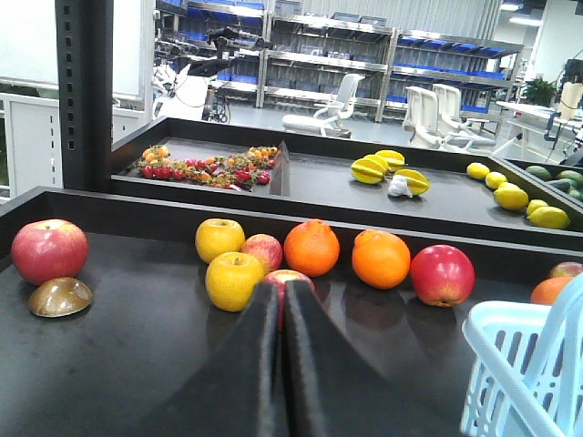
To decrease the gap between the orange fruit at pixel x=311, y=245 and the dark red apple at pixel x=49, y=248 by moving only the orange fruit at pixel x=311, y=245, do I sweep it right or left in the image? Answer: Left
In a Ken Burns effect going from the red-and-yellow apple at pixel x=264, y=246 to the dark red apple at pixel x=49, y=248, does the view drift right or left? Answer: Left
